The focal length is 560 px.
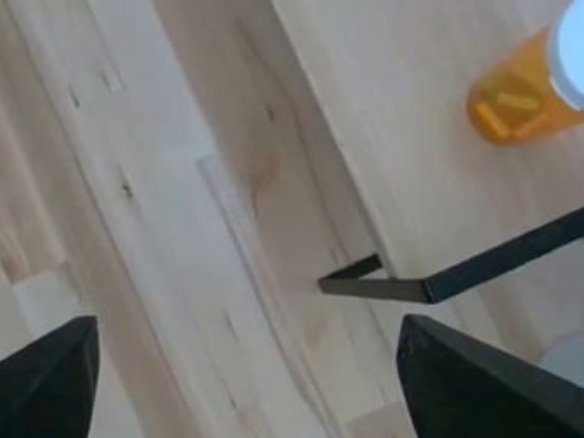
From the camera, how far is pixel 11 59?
15.11 inches

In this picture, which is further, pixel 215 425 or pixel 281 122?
pixel 281 122

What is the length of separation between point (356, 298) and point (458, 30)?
0.645ft

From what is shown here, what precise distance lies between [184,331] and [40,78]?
0.210 metres

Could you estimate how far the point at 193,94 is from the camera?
0.407 meters

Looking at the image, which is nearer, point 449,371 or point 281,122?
point 449,371

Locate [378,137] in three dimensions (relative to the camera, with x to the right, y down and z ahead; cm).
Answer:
(3.8, -3.7, 27.2)

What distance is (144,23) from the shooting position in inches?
15.98

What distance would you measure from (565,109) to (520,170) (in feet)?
0.176

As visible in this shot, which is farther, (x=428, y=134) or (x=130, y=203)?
(x=130, y=203)

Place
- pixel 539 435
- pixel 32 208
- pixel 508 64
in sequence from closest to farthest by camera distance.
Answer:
pixel 539 435
pixel 508 64
pixel 32 208

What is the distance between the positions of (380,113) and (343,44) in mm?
37

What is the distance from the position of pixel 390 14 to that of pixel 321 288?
19.7 centimetres

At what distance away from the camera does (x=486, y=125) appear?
0.276 metres

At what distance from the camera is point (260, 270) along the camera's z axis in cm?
40.3

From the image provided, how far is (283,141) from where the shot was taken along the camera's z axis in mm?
416

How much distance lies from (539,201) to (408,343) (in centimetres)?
20.0

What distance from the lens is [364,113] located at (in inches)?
10.73

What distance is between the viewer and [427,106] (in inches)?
10.97

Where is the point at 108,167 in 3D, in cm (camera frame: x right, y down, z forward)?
(-13.2, -3.7, 39.0)

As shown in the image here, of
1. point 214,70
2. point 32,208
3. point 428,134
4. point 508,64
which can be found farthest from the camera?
point 214,70

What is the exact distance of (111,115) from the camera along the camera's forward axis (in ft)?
1.293

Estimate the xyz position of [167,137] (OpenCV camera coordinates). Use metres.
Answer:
(-0.091, -0.059, 0.400)
